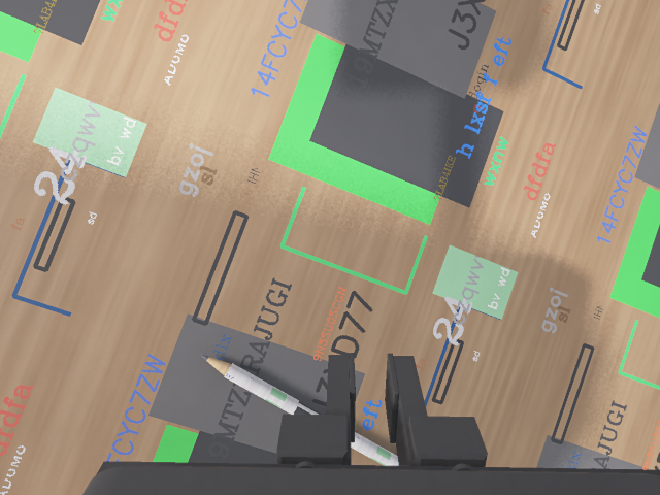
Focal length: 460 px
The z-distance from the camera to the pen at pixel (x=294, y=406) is 0.22 m.
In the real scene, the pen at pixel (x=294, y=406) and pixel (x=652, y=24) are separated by 0.29 m, point to point.
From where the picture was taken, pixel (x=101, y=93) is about 0.22 m away.
